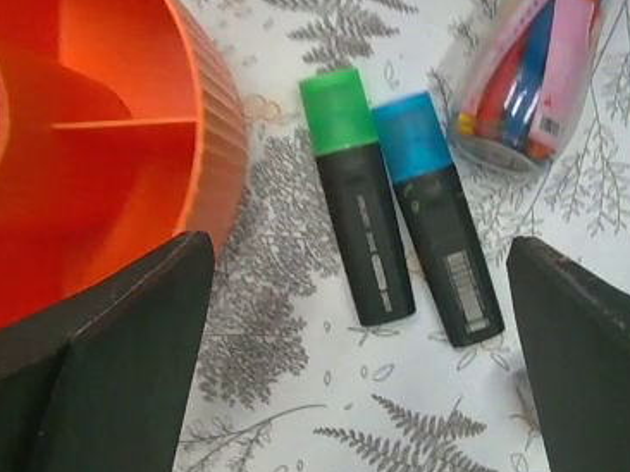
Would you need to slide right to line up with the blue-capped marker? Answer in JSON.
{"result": true}
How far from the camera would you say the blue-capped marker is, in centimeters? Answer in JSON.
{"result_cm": 27.6}
